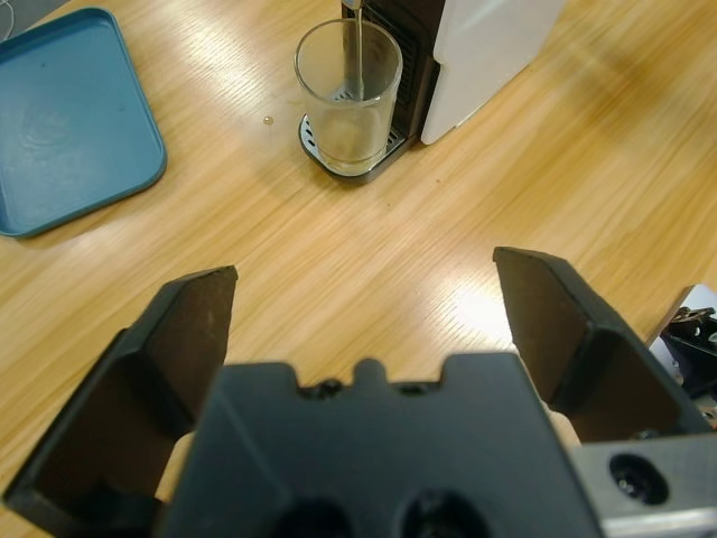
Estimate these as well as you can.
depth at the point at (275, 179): 12.6 in
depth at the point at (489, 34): 9.3 in
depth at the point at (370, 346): 11.4 in
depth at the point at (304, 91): 9.0 in
